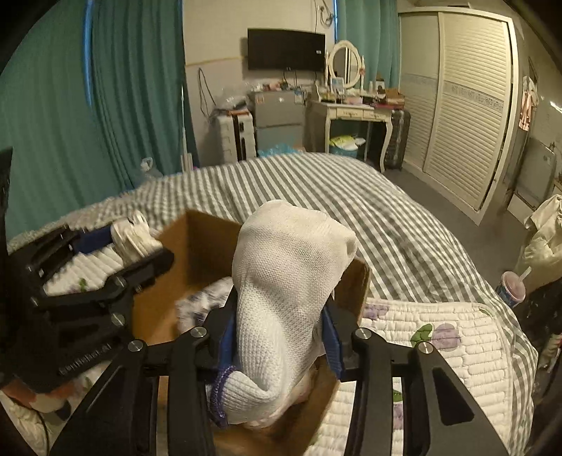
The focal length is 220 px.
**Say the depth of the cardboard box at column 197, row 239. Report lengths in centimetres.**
26.2 cm

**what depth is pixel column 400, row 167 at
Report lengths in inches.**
82.8 in

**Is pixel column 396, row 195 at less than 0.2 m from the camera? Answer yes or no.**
no

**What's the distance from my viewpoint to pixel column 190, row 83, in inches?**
56.8 in

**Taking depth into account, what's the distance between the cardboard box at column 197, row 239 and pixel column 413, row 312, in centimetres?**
30.4 cm

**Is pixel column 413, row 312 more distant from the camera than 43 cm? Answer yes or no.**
no

